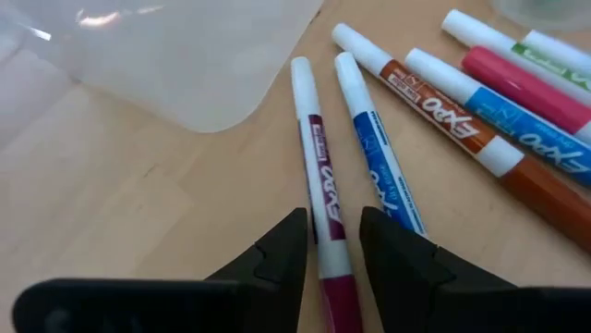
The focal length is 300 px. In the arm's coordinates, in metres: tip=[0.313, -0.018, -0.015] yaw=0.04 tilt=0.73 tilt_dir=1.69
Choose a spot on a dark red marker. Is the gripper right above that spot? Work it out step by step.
Dark red marker: pixel (315, 171)
Spot straight below the gripper: (325, 221)
Offset right in the image ≈ -0.003 m
Offset up in the image ≈ 0.016 m
Image right, in the arm's axes = (cos(yaw), sin(yaw)) = (cos(0.04), sin(0.04)) = (0.999, 0.040)
Image up, in the arm's axes = (-sin(yaw), cos(yaw)) = (-0.040, 0.999)
Move = offset right * image right + offset up * image up = -0.003 * (0.999, 0.040) + 0.016 * (-0.040, 0.999) = (-0.004, 0.016) m
New position = tip + move = (0.313, -0.018) + (-0.004, 0.016) = (0.309, -0.002) m
Length of the move = sqrt((-0.004)^2 + 0.016^2) = 0.016 m
Lined up (within 0.02 m)? 0.016 < 0.02, so yes
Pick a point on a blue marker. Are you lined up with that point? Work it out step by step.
Blue marker: pixel (379, 166)
Spot straight below the gripper: (325, 221)
Offset right in the image ≈ 0.019 m
Offset up in the image ≈ 0.016 m
Image right, in the arm's axes = (cos(yaw), sin(yaw)) = (cos(0.04), sin(0.04)) = (0.999, 0.040)
Image up, in the arm's axes = (-sin(yaw), cos(yaw)) = (-0.040, 0.999)
Move = offset right * image right + offset up * image up = 0.019 * (0.999, 0.040) + 0.016 * (-0.040, 0.999) = (0.018, 0.017) m
New position = tip + move = (0.313, -0.018) + (0.018, 0.017) = (0.331, -0.001) m
Length of the move = sqrt(0.018^2 + 0.017^2) = 0.025 m
Lined up (within 0.02 m)? 0.025 >= 0.02, so no
